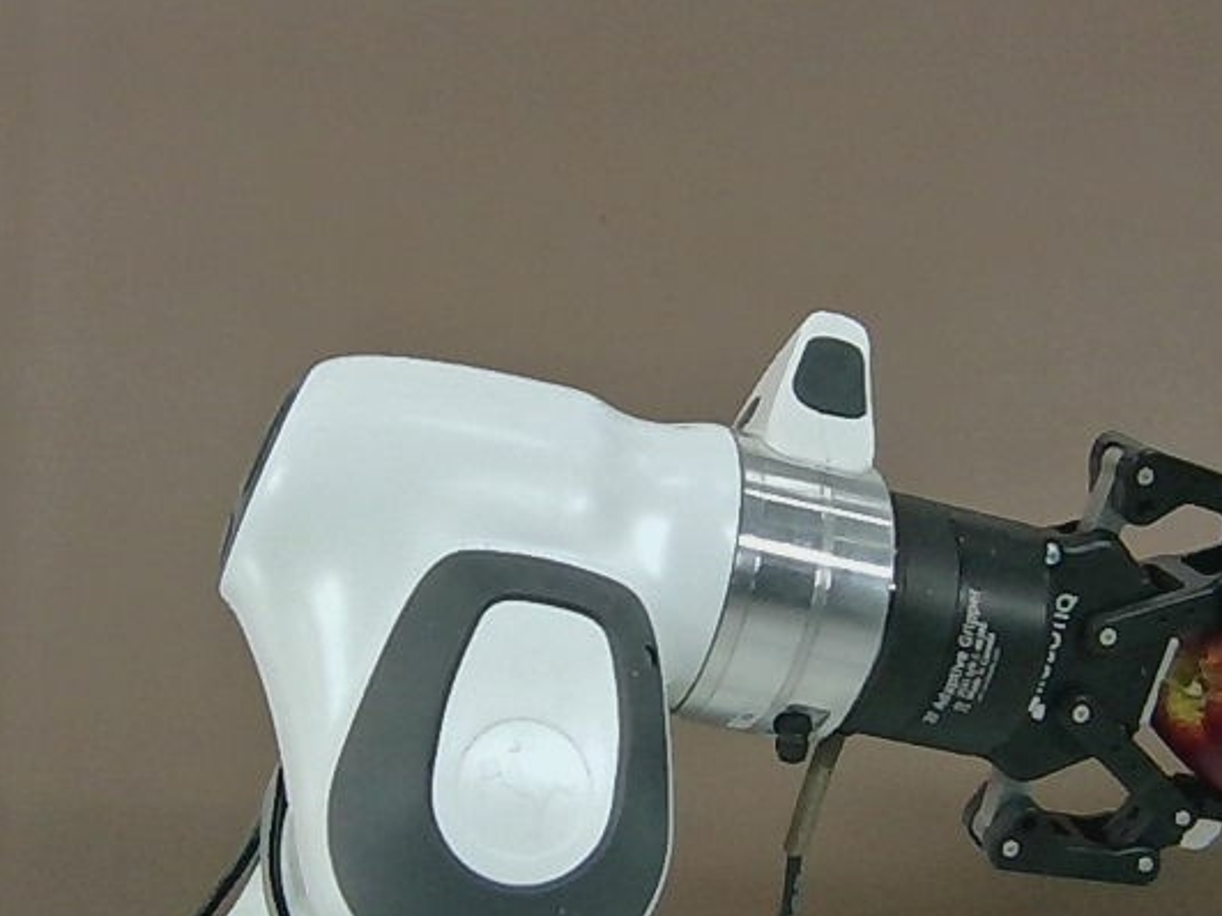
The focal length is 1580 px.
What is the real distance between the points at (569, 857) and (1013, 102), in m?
0.677
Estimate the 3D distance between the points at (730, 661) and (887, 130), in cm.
56.2
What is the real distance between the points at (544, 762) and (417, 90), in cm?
62.3
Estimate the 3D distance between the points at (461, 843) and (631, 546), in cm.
9.7
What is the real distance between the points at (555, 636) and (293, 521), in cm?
7.6
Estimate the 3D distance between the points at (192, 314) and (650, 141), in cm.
28.0
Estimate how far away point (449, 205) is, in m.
0.900
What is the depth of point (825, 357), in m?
0.490
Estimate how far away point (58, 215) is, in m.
0.898
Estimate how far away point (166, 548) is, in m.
0.880
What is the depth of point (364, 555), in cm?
41.1
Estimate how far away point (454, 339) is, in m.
0.895
